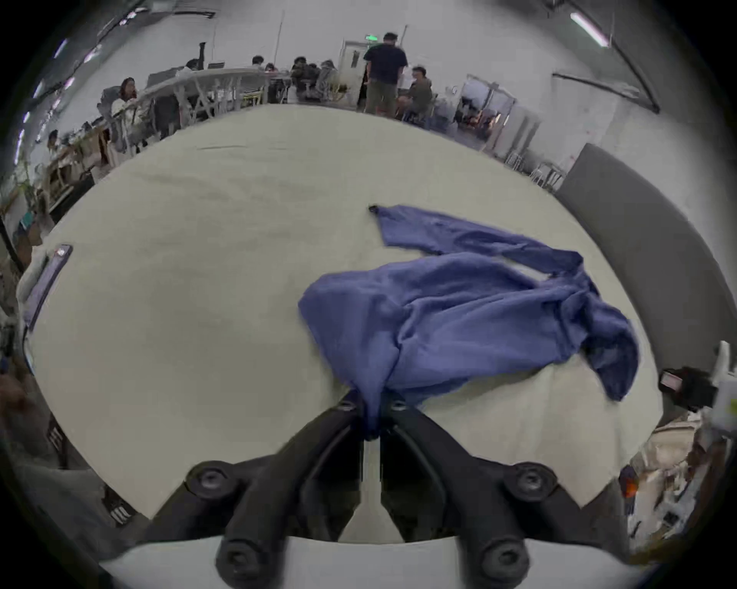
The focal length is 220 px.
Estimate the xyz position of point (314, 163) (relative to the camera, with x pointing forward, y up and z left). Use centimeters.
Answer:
(32.2, 22.4, 9.2)

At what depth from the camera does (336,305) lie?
0.390ft

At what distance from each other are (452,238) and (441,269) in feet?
0.400

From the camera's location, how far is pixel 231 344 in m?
0.131

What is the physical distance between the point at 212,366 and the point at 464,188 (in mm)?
519

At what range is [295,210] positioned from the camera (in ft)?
0.747

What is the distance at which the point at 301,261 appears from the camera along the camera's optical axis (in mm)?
184

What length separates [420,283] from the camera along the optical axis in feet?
0.484

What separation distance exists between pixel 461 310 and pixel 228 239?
0.701ft

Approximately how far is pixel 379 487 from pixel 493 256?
0.291m

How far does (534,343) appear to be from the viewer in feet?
0.487

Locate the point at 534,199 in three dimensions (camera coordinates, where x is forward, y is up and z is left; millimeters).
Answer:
(643, 377, -652)

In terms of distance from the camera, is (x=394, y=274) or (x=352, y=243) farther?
(x=352, y=243)

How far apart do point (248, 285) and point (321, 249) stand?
7.4cm

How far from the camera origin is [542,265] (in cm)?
28.5

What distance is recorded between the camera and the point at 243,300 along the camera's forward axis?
5.85 inches

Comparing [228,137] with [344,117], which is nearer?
[228,137]

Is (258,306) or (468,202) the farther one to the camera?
(468,202)

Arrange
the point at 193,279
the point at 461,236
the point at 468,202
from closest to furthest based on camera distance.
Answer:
the point at 193,279, the point at 461,236, the point at 468,202

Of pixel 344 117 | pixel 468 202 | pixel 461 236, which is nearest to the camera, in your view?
pixel 461 236

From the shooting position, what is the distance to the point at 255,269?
168 millimetres

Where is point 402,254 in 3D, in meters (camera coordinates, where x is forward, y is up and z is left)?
(0.224, 0.042, -0.035)

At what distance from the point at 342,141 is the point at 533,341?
0.543 meters
